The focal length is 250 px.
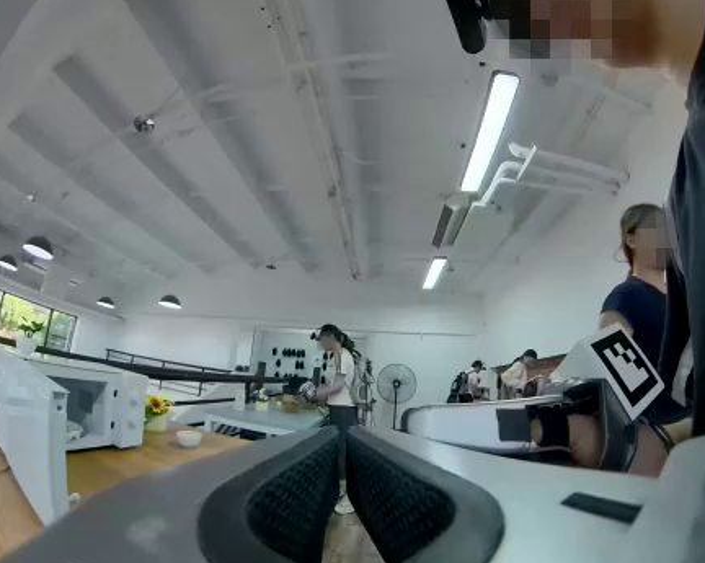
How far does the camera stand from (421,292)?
5.425m

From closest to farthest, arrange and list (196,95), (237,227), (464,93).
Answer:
(196,95)
(464,93)
(237,227)

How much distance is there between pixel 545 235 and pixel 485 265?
1207 millimetres

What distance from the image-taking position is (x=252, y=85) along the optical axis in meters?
2.012

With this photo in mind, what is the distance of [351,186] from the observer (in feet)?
10.283

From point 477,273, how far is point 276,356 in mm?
4649

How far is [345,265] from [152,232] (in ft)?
13.606

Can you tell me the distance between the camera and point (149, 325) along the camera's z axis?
5220 mm

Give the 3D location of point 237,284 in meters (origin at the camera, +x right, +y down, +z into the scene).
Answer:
(-2.803, 0.045, 5.665)

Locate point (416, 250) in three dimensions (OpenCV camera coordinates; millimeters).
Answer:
(1184, -578, 4502)

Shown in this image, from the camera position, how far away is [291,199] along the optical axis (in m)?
3.691

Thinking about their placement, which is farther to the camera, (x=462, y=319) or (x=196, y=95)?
(x=462, y=319)

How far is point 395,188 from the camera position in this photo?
10.389ft

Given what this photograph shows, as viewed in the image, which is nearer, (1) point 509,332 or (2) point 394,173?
(2) point 394,173

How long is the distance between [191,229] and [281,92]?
11.205ft

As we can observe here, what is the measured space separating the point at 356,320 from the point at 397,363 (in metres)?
1.264

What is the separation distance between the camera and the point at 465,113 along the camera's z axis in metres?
2.066

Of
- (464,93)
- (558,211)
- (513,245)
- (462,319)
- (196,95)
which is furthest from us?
(462,319)

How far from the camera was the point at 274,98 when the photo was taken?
2181mm

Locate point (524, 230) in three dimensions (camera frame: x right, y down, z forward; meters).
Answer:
(2.472, -0.767, 3.193)

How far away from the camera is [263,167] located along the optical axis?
121.38 inches

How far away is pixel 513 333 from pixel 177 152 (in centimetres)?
593.0

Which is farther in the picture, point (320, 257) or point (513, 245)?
point (320, 257)
